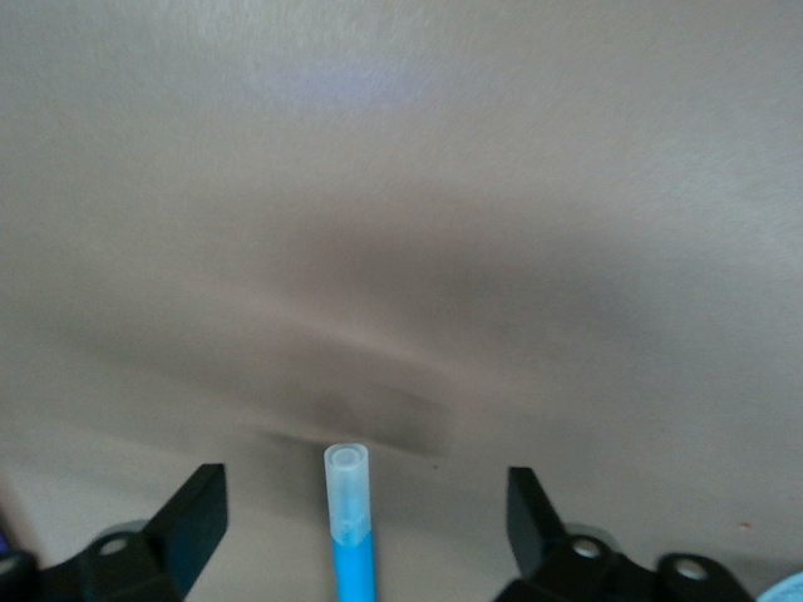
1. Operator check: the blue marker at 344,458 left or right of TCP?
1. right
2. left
2. left
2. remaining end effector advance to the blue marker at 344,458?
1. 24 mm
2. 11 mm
2. 11 mm
